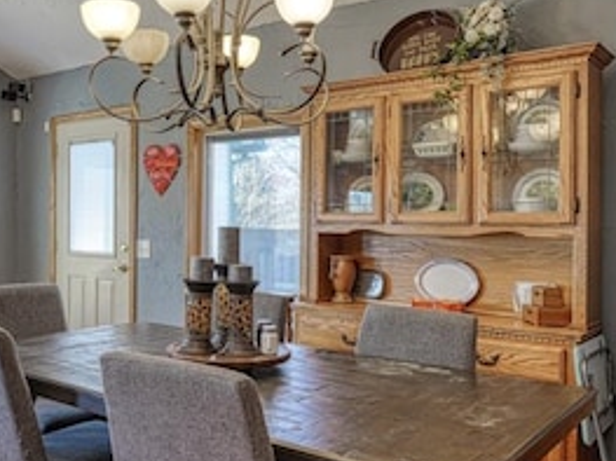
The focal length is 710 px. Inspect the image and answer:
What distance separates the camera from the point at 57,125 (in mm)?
5430

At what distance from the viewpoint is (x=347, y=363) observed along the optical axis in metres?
2.39

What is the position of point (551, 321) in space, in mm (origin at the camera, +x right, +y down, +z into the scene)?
(1006, 388, 3123)

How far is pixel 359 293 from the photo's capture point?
3831 millimetres

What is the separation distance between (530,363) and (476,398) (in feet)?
3.50

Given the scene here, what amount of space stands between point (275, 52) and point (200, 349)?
2543 millimetres

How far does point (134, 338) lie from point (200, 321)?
2.08 ft

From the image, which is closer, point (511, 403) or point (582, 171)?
point (511, 403)

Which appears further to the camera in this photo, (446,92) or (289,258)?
(289,258)

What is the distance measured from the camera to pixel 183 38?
208 cm

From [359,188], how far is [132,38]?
5.26 ft

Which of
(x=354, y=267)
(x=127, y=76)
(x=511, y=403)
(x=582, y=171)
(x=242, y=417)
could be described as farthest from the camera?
(x=127, y=76)

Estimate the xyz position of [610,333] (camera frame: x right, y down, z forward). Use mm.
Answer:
(1296, 453, 3265)

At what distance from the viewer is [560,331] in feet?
9.82

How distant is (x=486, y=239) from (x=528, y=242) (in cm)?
19

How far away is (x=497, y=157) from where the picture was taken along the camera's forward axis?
3.24 m

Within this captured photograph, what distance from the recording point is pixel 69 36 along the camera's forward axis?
483 cm

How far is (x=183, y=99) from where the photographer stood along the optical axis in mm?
2194

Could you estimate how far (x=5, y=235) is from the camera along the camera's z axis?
5687 mm

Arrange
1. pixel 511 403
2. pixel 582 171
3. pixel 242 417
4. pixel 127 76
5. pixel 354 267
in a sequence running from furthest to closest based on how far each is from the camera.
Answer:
pixel 127 76
pixel 354 267
pixel 582 171
pixel 511 403
pixel 242 417

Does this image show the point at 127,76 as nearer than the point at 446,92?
No

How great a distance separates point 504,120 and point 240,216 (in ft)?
6.13

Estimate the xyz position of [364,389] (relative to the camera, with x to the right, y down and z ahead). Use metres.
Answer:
(0.15, 0.46, 2.06)
